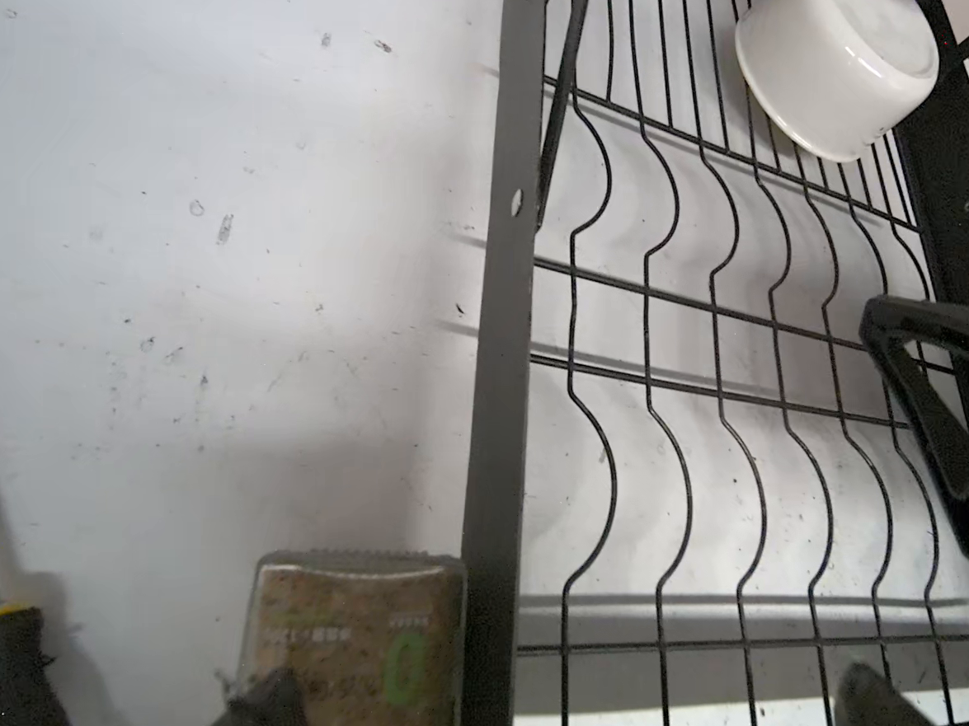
The gripper backs away from the dish rack seen at 711,543 by moving to the left.
Toward the white bowl seen at 837,52, the dish rack seen at 711,543 must move in the image in this vertical direction: up.
Horizontal direction the white bowl seen at 837,52 must be moved in the image to align with the gripper: left.
